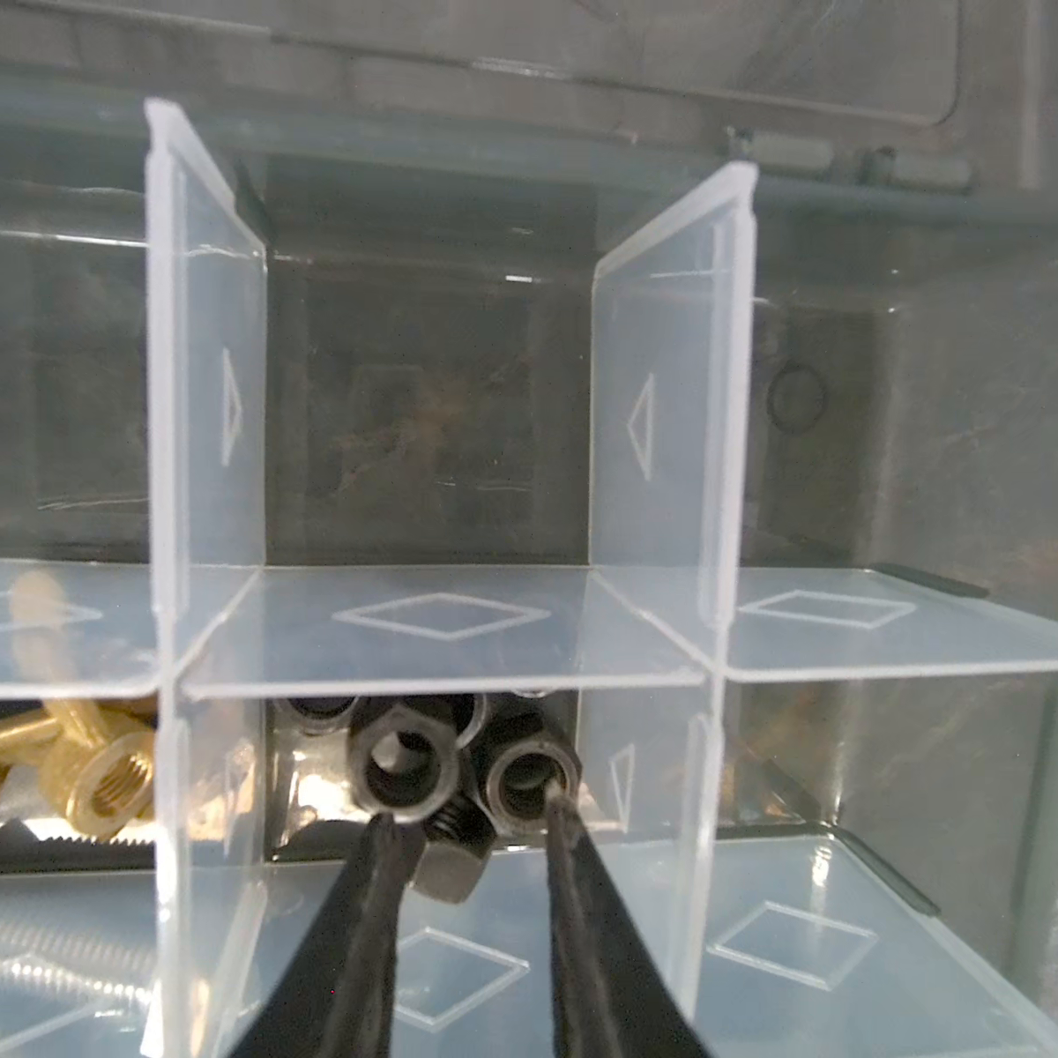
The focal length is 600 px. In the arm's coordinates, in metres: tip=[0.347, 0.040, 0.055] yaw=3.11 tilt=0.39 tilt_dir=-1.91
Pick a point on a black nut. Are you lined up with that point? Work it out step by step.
Black nut: pixel (405, 765)
Spot straight below the gripper: (467, 768)
Gap right in the image ≈ -0.013 m
Gap up in the image ≈ -0.001 m
Image right, in the arm's axes = (cos(yaw), sin(yaw)) = (cos(3.11), sin(3.11)) = (-1.000, 0.032)
Image up, in the arm's axes = (-sin(yaw), cos(yaw)) = (-0.032, -1.000)
Move = gap right × image right + gap up × image up = -0.013 × (-1.000, 0.032) + (-0.001) × (-0.032, -1.000) = (0.013, 0.001) m
New position = tip + move = (0.347, 0.040) + (0.013, 0.001) = (0.360, 0.041) m
Length of the move = √(0.013² + 0.001²) = 0.013 m
Lined up (within 0.02 m)? 0.013 < 0.02, so yes
